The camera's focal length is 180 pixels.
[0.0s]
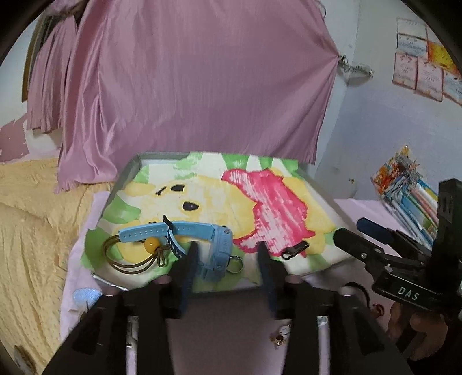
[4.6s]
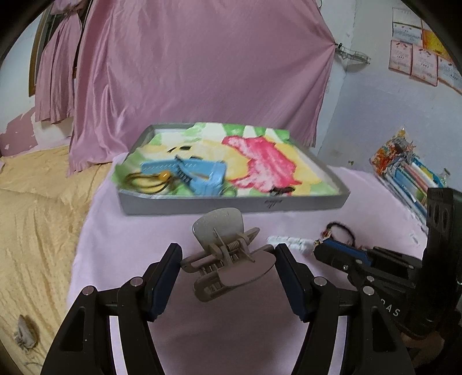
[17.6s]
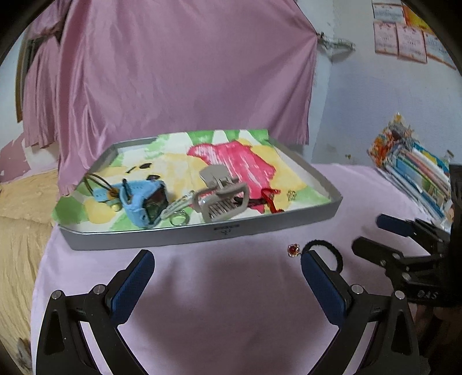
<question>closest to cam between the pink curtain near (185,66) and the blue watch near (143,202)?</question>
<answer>The blue watch.</answer>
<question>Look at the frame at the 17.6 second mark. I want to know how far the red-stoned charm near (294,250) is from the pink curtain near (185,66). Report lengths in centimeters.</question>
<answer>96.8 centimetres.</answer>
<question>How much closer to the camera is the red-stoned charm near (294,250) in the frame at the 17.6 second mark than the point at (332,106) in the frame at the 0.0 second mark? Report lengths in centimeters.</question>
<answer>88.5 centimetres.</answer>
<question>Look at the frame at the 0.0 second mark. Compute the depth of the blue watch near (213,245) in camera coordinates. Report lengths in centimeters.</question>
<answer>15.4 centimetres.</answer>
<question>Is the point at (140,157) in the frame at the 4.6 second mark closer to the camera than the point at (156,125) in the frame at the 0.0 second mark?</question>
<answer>Yes.</answer>
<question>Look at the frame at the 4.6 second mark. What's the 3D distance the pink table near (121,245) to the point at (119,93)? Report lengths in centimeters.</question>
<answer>88.4 centimetres.</answer>
